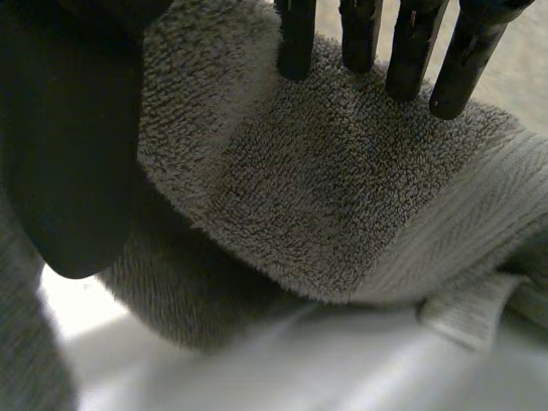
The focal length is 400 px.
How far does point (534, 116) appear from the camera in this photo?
557 millimetres

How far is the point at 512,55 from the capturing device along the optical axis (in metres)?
0.56

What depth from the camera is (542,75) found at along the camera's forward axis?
537mm

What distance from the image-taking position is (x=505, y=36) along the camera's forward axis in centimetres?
55.8

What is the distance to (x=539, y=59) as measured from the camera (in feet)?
1.75
